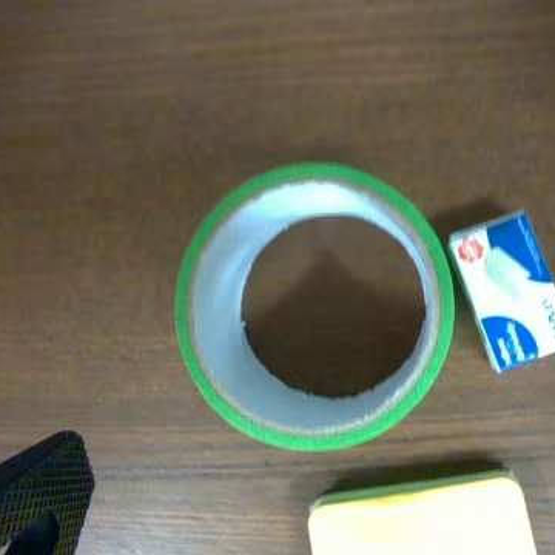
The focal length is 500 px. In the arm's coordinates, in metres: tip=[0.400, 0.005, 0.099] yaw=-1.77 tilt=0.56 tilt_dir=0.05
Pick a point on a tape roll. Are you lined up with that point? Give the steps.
Tape roll: at (299, 421)
Going straight down, the gripper lands at: (368, 400)
Gap right in the image ≈ -0.023 m
Gap up in the image ≈ -0.007 m
Image right, in the arm's axes = (cos(yaw), sin(yaw)) = (cos(-1.77), sin(-1.77)) = (-0.198, -0.980)
Image up, in the arm's axes = (-sin(yaw), cos(yaw)) = (0.980, -0.198)
Move = gap right × image right + gap up × image up = -0.023 × (-0.198, -0.980) + (-0.007) × (0.980, -0.198) = (-0.002, 0.024) m
Target = tip + move = (0.400, 0.005) + (-0.002, 0.024) = (0.398, 0.029) m
Length of the move = √((-0.002)² + 0.024²) = 0.024 m
Lined up (within 0.02 m)? 0.024 ≥ 0.02, so no
